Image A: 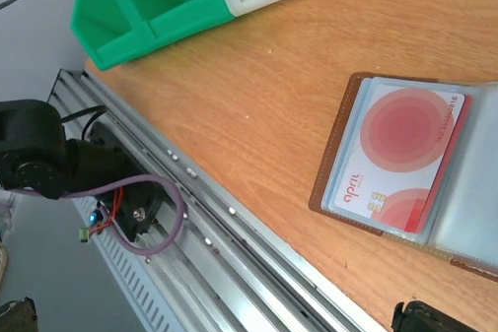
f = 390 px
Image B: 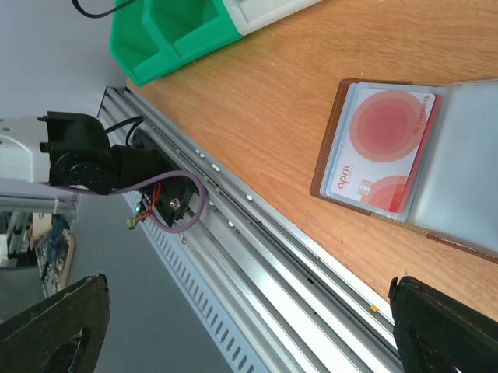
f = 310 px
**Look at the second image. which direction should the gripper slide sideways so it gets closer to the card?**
right

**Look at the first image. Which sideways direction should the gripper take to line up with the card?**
right

